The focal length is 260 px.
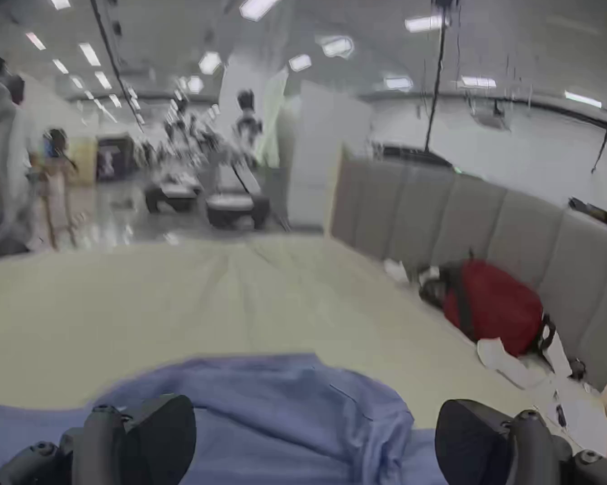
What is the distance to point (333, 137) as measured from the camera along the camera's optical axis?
2.998 metres

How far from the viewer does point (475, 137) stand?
497.5 centimetres

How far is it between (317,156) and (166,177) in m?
2.018

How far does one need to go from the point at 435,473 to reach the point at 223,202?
2.800m

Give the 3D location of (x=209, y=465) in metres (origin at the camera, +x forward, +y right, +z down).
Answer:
(0.162, -0.090, 0.197)

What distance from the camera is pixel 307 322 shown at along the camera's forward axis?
1.466ft

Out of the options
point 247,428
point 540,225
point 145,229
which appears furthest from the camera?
point 145,229

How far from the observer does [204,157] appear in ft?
11.212

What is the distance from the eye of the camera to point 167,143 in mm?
3001

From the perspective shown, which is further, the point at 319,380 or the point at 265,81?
the point at 265,81

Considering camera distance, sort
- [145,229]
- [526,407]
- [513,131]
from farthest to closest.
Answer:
[513,131], [145,229], [526,407]

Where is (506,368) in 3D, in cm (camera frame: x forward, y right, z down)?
(33.6, 37.8, 21.9)

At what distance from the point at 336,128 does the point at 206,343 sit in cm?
309.3

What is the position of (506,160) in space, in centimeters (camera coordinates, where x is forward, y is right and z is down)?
(440.8, 440.9, -203.8)

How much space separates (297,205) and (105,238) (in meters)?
2.172

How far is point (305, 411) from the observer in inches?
9.77

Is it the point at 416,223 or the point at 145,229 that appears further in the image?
the point at 145,229

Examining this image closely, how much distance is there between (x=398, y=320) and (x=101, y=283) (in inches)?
25.51

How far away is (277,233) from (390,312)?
246.8cm

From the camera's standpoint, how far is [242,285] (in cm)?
54.9

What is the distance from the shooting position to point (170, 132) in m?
2.934

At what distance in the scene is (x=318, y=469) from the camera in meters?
0.178

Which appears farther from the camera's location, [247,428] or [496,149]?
[496,149]
